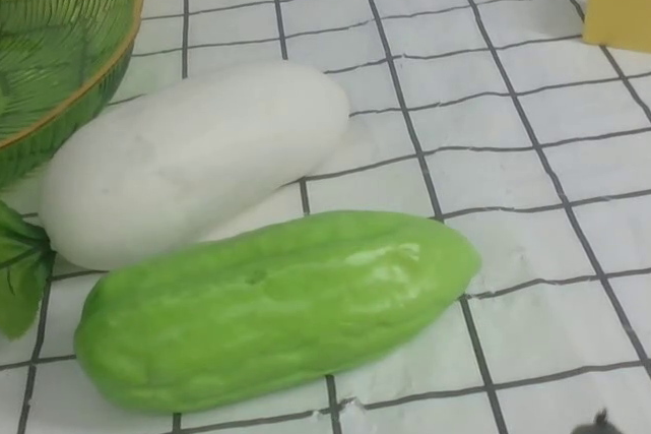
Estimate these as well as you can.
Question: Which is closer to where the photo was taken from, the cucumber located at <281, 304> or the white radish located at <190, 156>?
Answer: cucumber

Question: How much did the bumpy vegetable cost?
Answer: Can't tell from a photo.

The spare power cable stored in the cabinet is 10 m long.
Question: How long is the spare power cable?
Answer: 10 m

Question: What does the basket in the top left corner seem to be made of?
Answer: It looks like translucent green plastic.

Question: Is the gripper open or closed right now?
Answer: I can't tell, since the gripper's jaws aren't clearly visible in this view.

